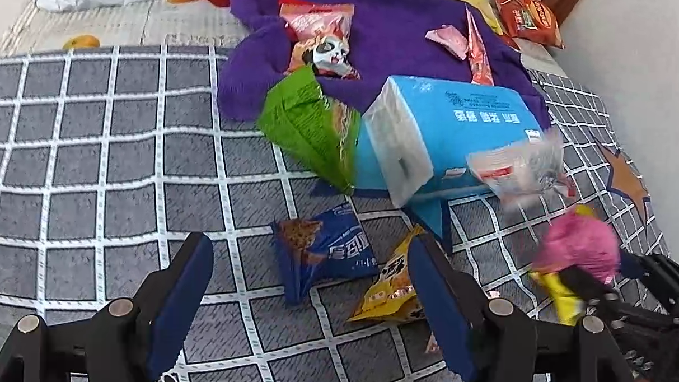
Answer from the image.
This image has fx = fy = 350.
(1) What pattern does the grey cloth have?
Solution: It has a grid of pale lines forming squares.
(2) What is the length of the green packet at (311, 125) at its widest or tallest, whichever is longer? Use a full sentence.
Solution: Lengthwise, the green packet at (311, 125) comes in at around 8.3 cm.
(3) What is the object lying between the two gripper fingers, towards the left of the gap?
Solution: It is a dark blue snack packet with white lettering.
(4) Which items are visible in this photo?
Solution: Several snack packets, a light blue package, a purple cloth, a checked cloth and parts of a gripper are visible.
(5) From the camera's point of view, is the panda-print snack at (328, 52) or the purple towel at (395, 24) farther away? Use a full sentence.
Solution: Between the purple towel at (395, 24) and the panda-print snack at (328, 52), the greater distance from the camera belongs to the purple towel.
